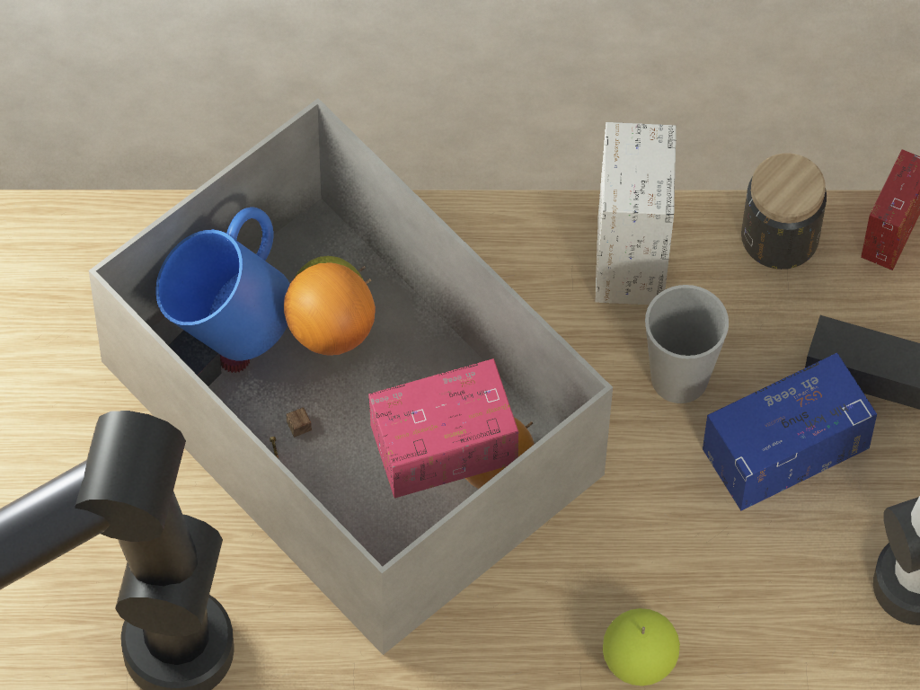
**Question:** How much distance separates the camera from the block at [298, 421]? Round it.
**Answer:** The range from the camera to the block at [298, 421] is 3.6 meters.

**Question:** The box at [635, 212] to the block at [298, 421], how far? Round it.
**Answer:** The block at [298, 421] lies at a distance from the box at [635, 212] of about 0.4 meters.

**Question:** Kindly provide the distance between the surface at [103, 337] and the cup at [684, 340]. Round it.
**Answer:** Straight-line distance, the surface at [103, 337] to the cup at [684, 340]: 0.5 meters.

